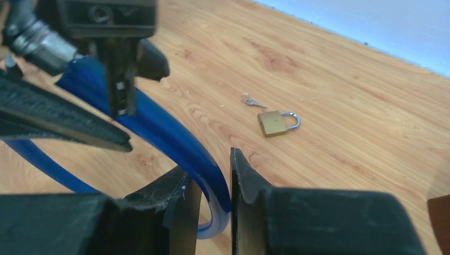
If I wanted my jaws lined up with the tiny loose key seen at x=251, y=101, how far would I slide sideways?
right by 0.050 metres
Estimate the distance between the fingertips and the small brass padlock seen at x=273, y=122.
0.188 metres
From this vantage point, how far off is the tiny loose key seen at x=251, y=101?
0.355 metres
